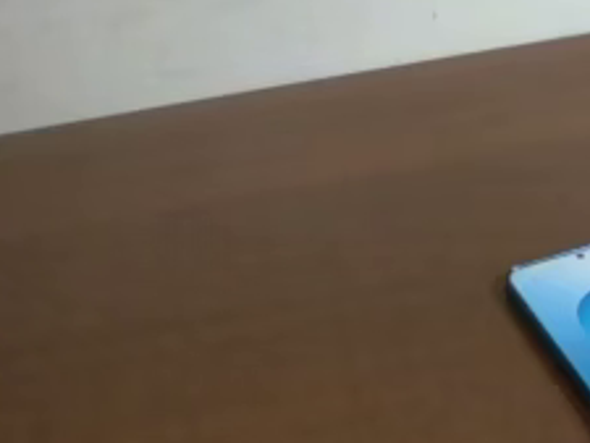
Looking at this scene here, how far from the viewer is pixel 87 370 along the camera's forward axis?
392 mm

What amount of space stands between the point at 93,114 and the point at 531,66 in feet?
1.051

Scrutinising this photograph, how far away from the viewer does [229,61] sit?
24.44 inches

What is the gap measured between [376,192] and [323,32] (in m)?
0.180

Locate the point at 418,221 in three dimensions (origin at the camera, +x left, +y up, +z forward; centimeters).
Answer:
(-6.5, 0.0, 45.0)

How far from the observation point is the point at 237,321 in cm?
40.6

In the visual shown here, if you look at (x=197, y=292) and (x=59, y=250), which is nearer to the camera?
(x=197, y=292)

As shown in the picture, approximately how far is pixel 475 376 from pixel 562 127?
22.2 centimetres

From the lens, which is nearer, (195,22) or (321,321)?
(321,321)

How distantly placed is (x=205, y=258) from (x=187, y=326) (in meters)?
0.055

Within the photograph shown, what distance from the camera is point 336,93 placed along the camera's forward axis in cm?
60.7

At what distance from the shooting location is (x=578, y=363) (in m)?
0.337

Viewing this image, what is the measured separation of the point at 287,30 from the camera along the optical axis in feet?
2.006

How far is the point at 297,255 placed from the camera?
17.40 inches

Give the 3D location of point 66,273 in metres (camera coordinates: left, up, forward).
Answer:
(0.123, -0.028, 0.463)

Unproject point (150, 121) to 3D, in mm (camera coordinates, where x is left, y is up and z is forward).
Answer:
(103, 72, 613)

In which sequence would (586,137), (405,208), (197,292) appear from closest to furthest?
(197,292), (405,208), (586,137)

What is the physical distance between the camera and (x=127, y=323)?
1.370 feet

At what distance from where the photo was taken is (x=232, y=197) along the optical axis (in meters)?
0.503

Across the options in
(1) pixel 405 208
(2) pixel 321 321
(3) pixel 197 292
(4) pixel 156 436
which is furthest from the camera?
(1) pixel 405 208

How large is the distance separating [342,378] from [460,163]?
0.598 feet

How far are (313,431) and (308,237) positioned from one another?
13.8 cm

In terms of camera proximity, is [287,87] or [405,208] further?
[287,87]
